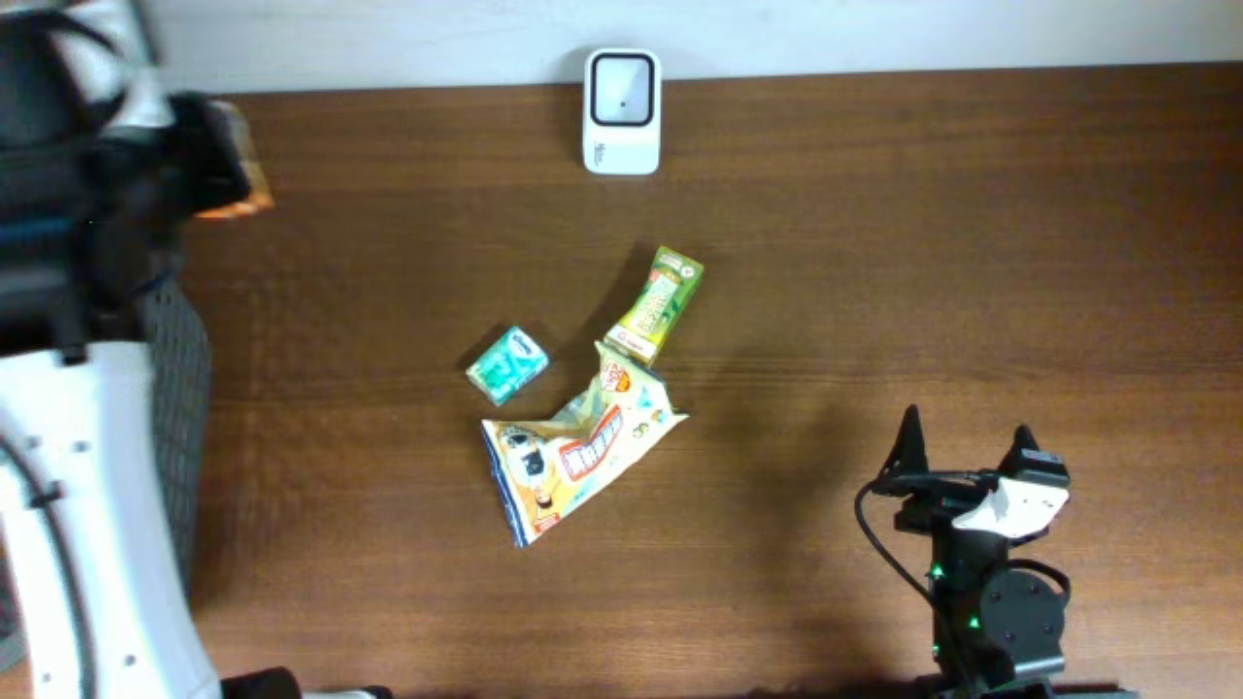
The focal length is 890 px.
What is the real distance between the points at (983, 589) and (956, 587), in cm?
7.9
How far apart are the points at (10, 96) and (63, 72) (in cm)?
3.7
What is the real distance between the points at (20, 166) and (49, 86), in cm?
4.2
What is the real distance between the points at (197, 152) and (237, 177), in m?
0.026
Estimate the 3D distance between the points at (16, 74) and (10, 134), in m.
0.027
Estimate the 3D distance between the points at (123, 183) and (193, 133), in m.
0.074
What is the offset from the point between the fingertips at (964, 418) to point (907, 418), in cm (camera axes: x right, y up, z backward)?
-5.3, 0.1, 1.3
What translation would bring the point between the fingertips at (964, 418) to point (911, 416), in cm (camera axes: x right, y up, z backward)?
-5.1, 0.3, 1.9
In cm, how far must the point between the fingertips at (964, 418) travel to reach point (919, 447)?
7.3
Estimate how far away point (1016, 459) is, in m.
0.761
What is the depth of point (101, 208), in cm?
40.3
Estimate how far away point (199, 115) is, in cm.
51.9
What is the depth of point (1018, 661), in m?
0.582
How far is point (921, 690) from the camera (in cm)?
71.9
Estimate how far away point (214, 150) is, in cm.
52.9
